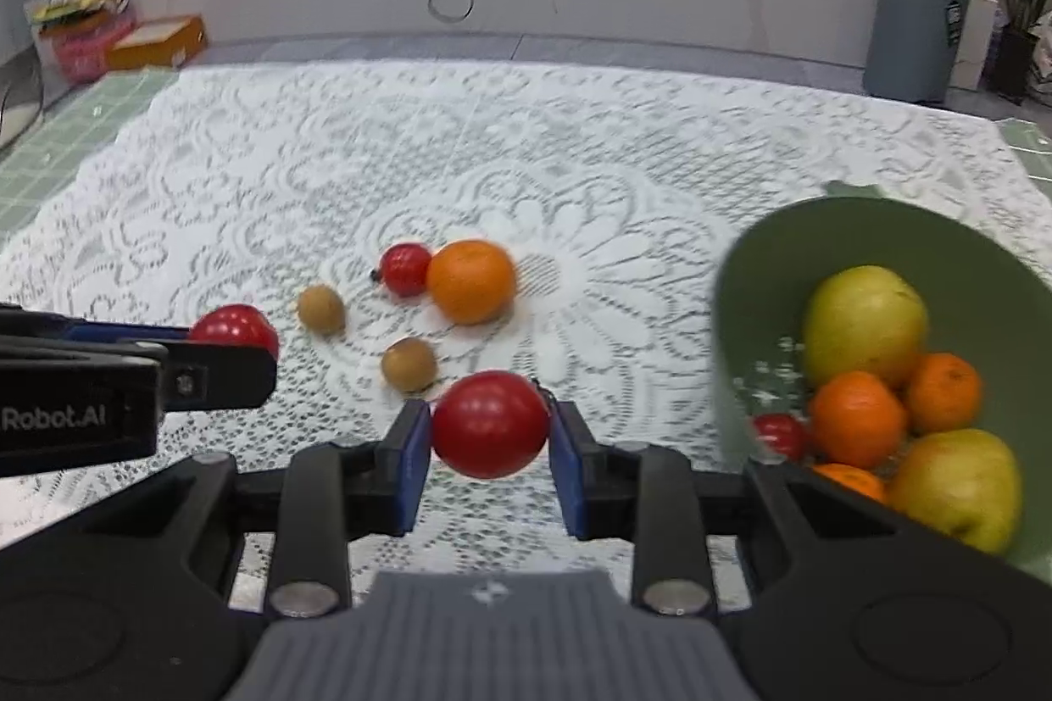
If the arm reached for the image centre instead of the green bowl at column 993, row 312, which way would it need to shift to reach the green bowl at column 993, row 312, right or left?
right
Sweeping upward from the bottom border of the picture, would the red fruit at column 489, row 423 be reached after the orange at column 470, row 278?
no
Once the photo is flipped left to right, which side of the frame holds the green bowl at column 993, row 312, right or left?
left
